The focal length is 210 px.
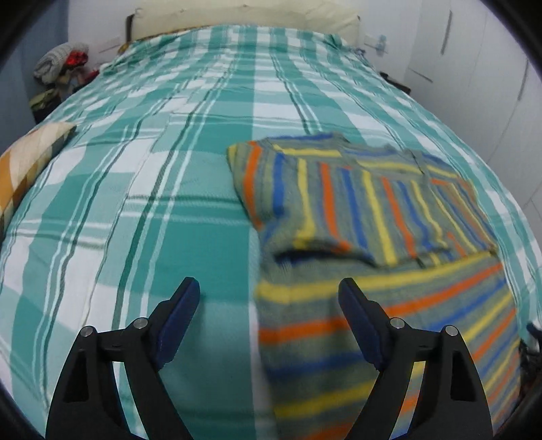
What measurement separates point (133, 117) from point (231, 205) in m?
0.305

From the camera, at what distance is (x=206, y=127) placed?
27.1cm

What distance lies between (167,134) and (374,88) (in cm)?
80.9

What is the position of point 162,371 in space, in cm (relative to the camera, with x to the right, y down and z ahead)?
(-7.0, 9.5, 9.7)

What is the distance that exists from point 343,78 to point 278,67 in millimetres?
279

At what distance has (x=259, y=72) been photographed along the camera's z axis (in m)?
0.555

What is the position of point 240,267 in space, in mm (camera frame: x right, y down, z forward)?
(-22, 33, 153)

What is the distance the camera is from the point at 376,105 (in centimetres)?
47.3

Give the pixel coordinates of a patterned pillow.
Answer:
[30,162]

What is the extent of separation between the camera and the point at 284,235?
157 millimetres

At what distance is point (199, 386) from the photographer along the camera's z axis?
0.097 metres

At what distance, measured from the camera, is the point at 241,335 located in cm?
12.2

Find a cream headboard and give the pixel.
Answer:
(244, 17)

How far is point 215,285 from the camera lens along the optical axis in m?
0.142

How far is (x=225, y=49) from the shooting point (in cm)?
84.7

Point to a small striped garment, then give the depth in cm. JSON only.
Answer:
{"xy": [372, 244], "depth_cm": 16.3}

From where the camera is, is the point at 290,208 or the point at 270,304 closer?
the point at 270,304

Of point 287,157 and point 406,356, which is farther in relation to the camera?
point 287,157

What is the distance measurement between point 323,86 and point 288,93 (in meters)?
0.193

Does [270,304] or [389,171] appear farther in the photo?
[389,171]
